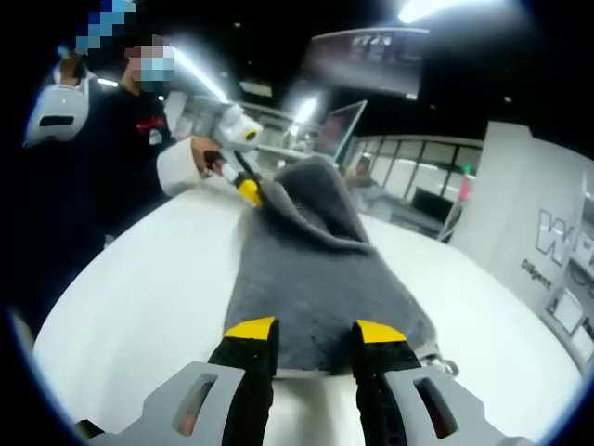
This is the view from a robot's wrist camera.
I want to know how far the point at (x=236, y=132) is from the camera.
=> Depth: 29.4 cm.
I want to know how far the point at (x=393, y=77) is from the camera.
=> Depth: 44.9 cm.
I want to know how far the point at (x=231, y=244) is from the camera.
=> Depth: 22.6 cm.
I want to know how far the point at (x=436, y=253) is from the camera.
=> Depth: 57.8 cm.
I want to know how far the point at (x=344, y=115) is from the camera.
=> Depth: 63.1 cm.
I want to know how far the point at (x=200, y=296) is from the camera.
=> Depth: 13.5 cm.
